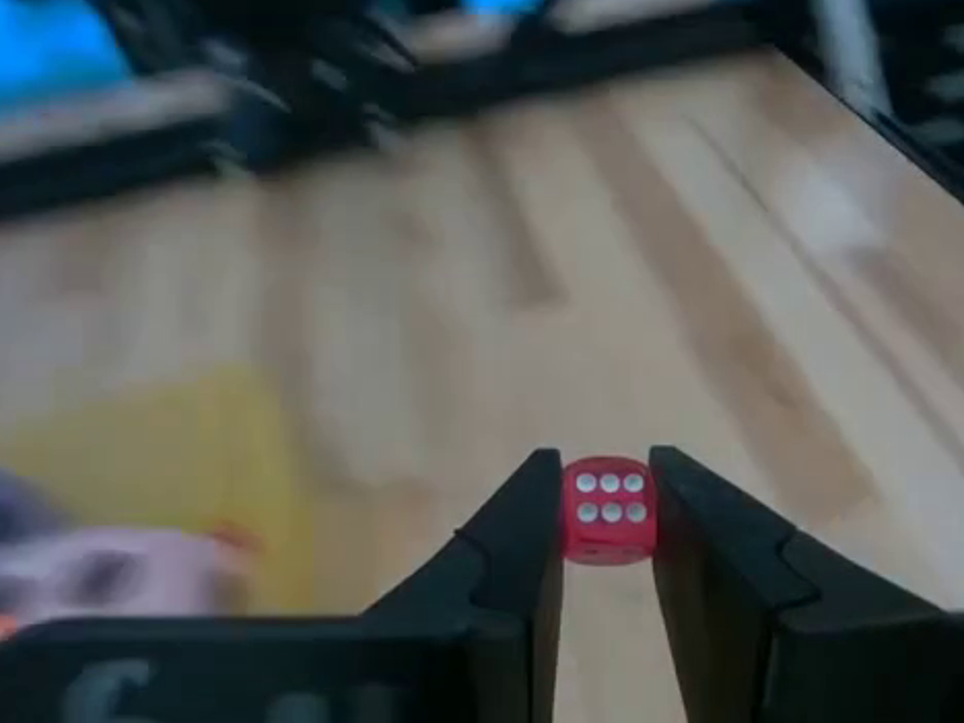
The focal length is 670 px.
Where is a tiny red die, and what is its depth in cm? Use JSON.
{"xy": [610, 495], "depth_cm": 9.9}
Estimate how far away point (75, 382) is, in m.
0.351
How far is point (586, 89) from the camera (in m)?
0.497
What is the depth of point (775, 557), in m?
0.069
